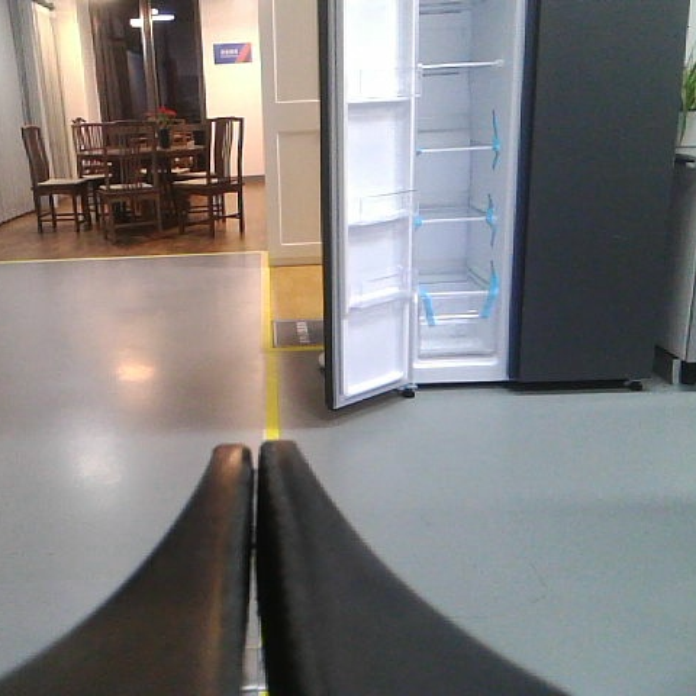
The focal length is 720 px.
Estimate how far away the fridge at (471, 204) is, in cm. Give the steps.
Physical size ≈ 115.8 cm
Opposite edges: (322, 204), (667, 204)
Size in the image = 667 − 322 = 345 px
Distance = focal length × physical size / size in the image = 720 × 115.8 / 345 = 241.7 cm
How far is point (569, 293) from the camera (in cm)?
245.5
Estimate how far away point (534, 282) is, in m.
2.44
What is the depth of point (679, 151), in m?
2.51
